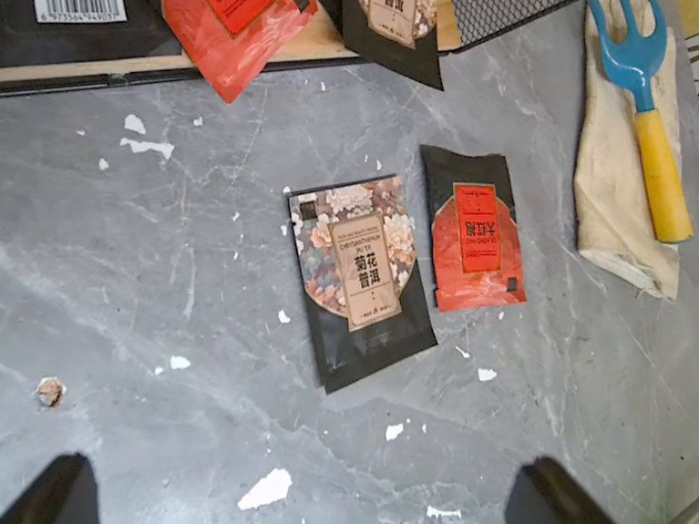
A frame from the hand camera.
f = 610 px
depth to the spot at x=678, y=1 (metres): 0.650
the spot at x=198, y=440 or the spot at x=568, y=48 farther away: spot at x=568, y=48
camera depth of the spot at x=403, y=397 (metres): 0.343
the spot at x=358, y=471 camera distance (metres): 0.320
